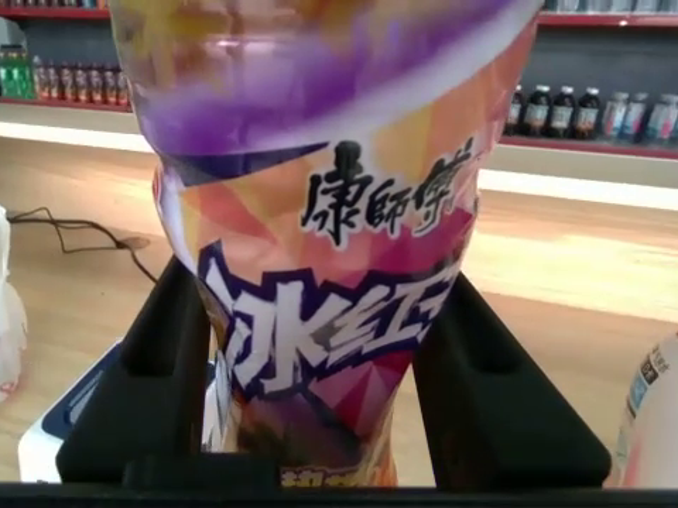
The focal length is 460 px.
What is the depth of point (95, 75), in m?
1.958
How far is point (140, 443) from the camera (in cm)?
6.8
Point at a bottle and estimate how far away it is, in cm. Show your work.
Pixel: (589, 103)
Endpoints: (582, 139), (590, 88)
Span in pixels = √((590 - 582)² + (139 - 88)²) = 52 px
Real span ≈ 16.8 cm
Distance from the camera = focal length · real span / span in pixels = 460 · 16.8 / 52 = 148.6 cm
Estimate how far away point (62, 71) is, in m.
1.969
